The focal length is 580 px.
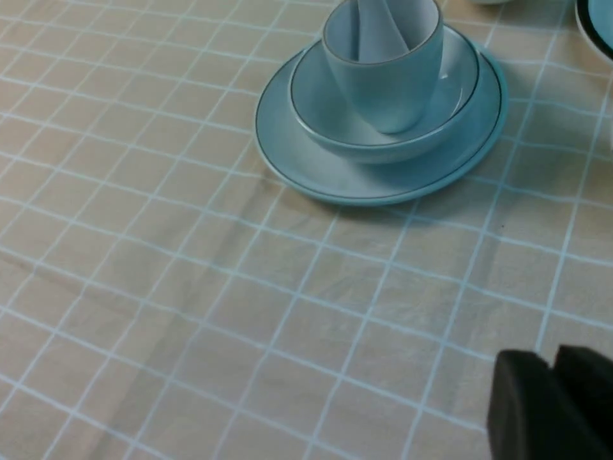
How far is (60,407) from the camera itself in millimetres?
359

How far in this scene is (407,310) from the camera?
1.124 feet

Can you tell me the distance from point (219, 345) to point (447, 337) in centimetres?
13.8

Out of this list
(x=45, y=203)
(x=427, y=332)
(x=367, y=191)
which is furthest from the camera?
(x=45, y=203)

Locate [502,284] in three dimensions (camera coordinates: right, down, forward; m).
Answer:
(0.116, 0.032, 0.338)

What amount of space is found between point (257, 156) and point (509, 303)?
0.701ft

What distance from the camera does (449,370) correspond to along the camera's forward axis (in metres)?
0.317

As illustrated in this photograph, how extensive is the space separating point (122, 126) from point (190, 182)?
0.326 ft

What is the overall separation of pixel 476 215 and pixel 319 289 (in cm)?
11.1

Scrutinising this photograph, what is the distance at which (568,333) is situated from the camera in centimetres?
31.4

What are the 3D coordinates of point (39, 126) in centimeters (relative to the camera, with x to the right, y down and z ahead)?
(-23.1, -8.9, 51.7)

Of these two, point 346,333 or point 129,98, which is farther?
point 129,98

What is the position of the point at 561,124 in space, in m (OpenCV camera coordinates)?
(0.175, -0.072, 0.394)

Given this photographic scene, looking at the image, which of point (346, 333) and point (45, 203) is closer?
point (346, 333)

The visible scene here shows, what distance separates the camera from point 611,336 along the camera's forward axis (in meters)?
0.308

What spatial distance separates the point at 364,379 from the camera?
325 mm

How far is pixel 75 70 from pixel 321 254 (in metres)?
0.327

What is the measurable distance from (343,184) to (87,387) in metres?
0.207

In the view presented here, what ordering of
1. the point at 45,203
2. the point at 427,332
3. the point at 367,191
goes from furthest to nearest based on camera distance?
the point at 45,203
the point at 367,191
the point at 427,332

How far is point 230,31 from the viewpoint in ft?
1.754

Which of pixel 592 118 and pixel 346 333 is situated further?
pixel 592 118

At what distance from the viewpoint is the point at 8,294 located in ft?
1.372

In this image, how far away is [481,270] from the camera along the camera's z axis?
0.347m
